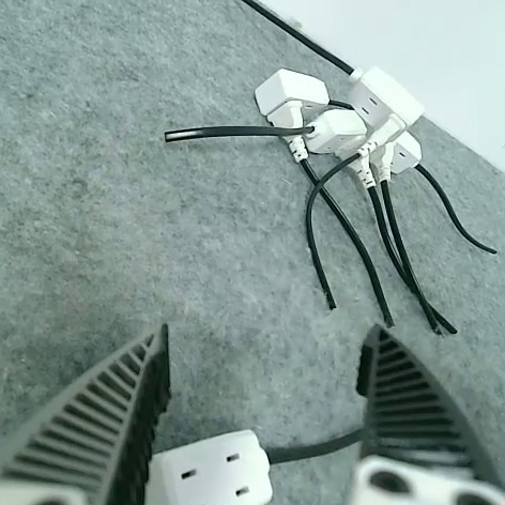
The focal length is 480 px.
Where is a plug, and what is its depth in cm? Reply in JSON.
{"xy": [377, 95], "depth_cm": 34.1}
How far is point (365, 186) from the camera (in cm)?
36.7
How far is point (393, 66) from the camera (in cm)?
48.8
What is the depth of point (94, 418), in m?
0.090
